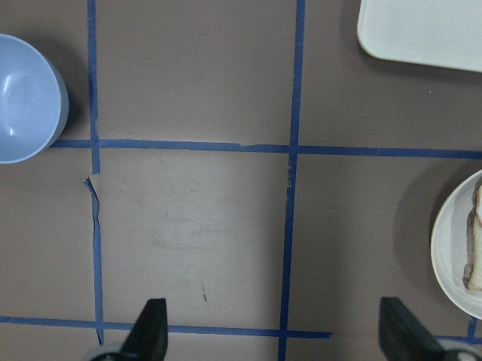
Query: Give me the side offset to the plate at (449, 233), measured from the fingertips.
1. left by 24 centimeters
2. right by 24 centimeters
Result: 2.
Query: In the approach direction, what's the distance between the fingertips and the plate at (449, 233)?
1. 51 centimeters
2. 26 centimeters
Result: 2.
